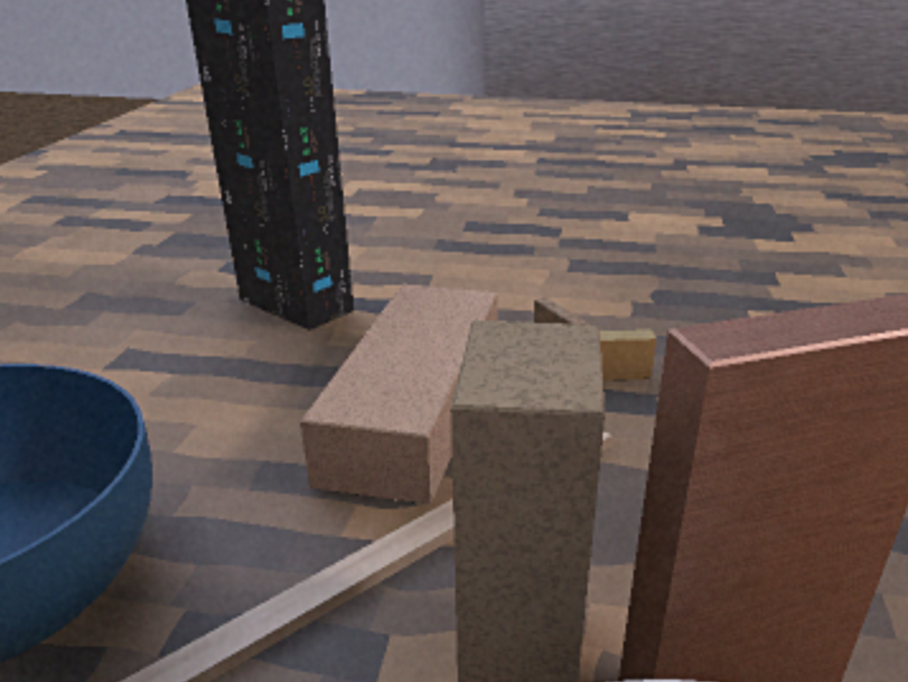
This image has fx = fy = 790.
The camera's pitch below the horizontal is 27°.
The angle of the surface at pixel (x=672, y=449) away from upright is 0°.
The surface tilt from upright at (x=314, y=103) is 0°.
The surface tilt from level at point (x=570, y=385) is 0°.
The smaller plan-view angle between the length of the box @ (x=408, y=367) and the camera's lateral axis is 76°.
